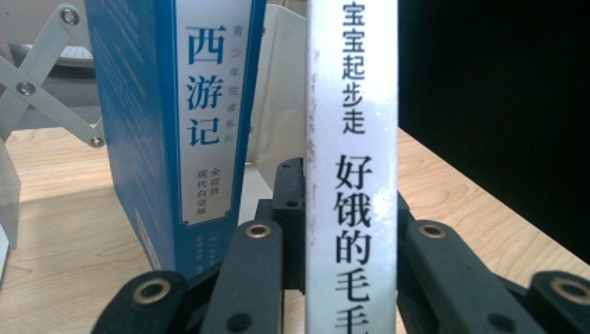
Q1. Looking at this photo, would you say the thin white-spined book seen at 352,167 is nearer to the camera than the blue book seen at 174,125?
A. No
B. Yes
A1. B. Yes

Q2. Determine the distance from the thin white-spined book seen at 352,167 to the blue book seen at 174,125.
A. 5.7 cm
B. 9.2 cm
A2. A. 5.7 cm

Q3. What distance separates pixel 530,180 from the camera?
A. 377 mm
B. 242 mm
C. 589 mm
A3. C. 589 mm

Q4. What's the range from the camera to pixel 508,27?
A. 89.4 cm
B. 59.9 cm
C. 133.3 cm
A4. B. 59.9 cm

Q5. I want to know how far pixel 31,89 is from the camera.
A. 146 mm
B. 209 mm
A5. B. 209 mm

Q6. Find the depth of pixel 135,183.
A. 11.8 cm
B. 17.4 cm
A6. B. 17.4 cm

